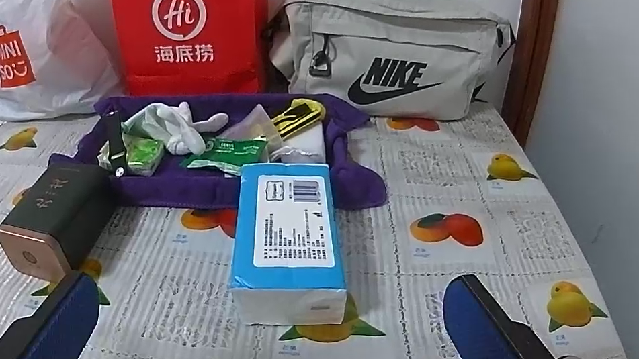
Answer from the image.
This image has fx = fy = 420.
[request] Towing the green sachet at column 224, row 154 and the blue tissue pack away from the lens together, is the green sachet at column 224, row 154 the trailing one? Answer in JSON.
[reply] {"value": "no"}
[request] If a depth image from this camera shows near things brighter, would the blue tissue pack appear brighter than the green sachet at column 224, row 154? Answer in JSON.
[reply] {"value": "yes"}
